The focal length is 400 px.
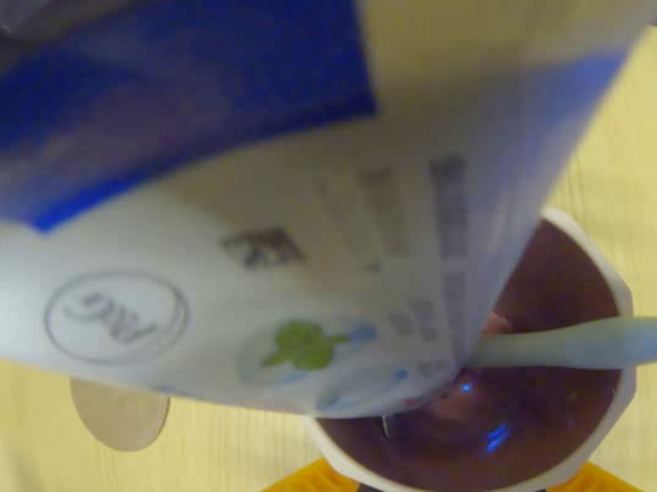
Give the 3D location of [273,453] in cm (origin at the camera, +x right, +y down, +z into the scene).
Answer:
(-3.1, 10.0, 14.8)

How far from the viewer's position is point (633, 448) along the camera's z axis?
10.6cm

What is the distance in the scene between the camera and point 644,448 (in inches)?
4.09

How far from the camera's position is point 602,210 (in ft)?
0.510

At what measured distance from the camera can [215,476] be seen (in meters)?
0.150

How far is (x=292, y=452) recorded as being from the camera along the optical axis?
0.480 feet

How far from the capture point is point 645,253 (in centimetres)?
14.0

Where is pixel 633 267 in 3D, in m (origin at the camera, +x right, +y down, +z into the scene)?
(0.139, 0.010, 0.139)

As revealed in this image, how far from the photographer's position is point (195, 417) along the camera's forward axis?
164mm

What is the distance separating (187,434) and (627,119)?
31.5 cm

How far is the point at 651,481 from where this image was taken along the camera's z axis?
0.095m

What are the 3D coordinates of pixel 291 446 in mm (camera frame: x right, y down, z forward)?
(-22, 95, 148)

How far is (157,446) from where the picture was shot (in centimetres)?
16.3
